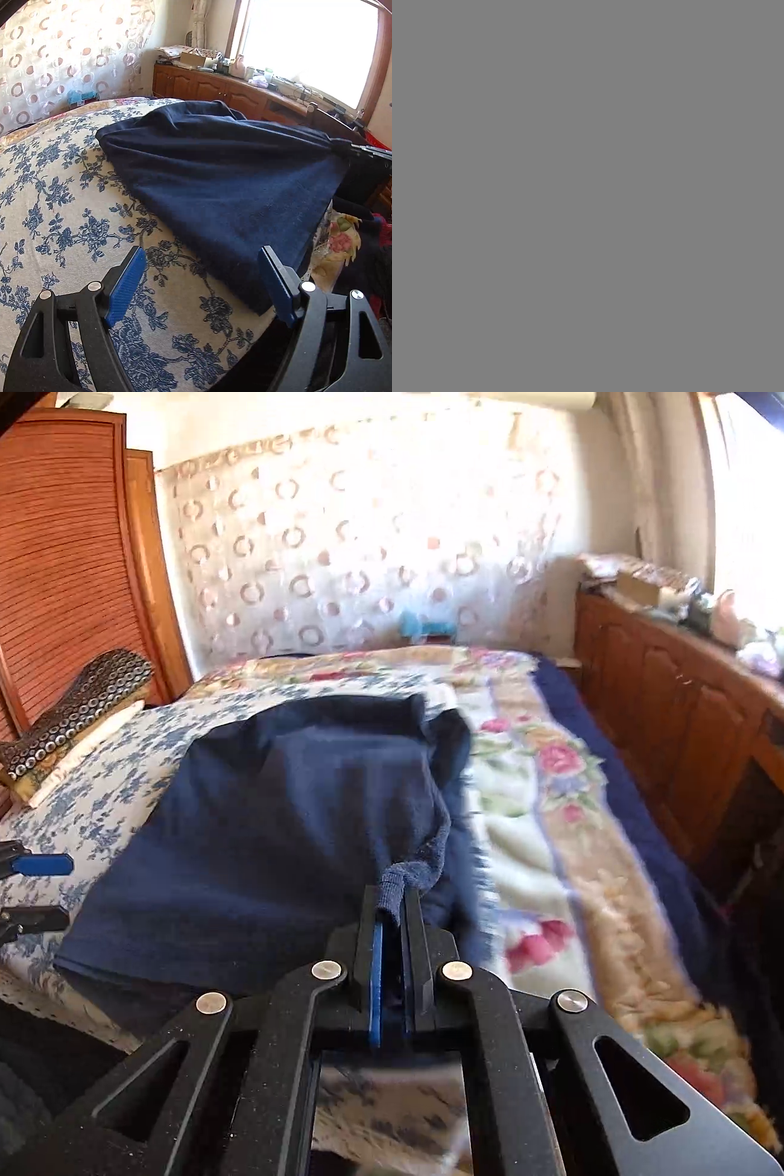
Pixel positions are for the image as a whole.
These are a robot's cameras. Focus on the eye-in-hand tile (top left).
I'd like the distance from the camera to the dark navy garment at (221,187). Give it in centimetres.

18.7 cm

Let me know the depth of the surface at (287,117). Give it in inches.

40.0 in

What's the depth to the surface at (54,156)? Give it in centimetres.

21.9 cm

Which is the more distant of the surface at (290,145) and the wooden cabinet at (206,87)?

the wooden cabinet at (206,87)

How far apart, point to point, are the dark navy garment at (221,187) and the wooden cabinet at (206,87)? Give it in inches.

58.4 in

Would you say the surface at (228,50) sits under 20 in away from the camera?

no

